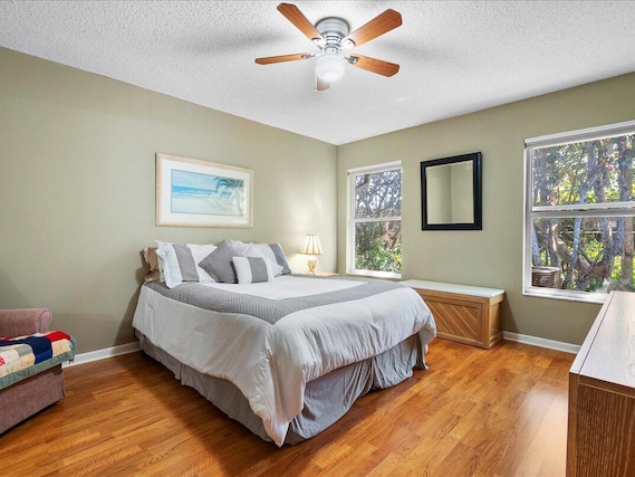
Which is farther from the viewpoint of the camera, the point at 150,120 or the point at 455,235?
the point at 455,235

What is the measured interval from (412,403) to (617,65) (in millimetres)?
3150

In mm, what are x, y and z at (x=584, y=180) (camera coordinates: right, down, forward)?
(2563, -559, 3302)

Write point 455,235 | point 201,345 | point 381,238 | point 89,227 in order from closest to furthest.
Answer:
point 201,345 < point 89,227 < point 455,235 < point 381,238

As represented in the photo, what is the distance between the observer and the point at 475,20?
7.28ft

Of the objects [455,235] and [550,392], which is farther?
[455,235]

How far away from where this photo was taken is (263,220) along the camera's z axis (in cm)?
423

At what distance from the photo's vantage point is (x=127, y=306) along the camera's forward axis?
10.3 feet

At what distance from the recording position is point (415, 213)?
4394 mm

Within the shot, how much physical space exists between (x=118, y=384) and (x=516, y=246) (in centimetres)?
387

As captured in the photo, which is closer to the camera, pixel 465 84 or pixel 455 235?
pixel 465 84

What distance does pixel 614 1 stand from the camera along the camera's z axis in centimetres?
205

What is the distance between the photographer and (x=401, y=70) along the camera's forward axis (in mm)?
2897

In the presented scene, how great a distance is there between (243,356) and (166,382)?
1131 millimetres

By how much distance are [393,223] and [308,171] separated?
1418 mm

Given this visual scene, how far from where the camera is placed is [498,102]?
3.57 m

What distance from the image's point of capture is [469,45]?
8.20 ft

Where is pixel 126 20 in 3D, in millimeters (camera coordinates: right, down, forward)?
(-1263, -1439, 2181)

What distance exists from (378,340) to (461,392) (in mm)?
785

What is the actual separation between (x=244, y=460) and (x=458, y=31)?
9.64 feet

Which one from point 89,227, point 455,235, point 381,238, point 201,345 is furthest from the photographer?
point 381,238

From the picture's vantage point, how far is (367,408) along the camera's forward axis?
7.18 ft

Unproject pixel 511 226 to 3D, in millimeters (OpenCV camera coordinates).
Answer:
(2044, -130, 3596)
